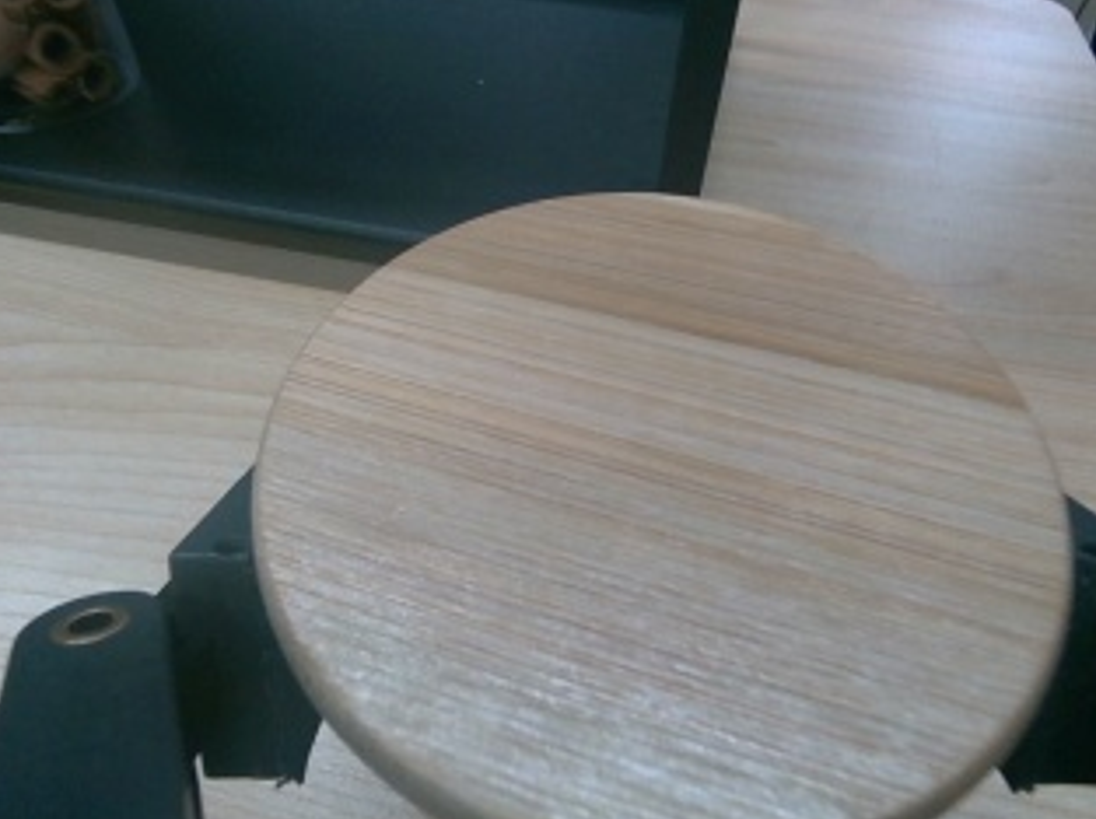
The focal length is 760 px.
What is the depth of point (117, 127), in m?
0.251
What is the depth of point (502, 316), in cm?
8.6
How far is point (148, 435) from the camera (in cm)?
18.2
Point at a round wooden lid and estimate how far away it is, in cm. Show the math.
Pixel: (663, 526)
Edge pixels: (257, 511), (1062, 511)
Size in the image = 1062 - 257 = 805 px
Physical size ≈ 7.5 cm
Depth = focal length · physical size / size in the image = 760 · 7.5 / 805 = 7.1 cm
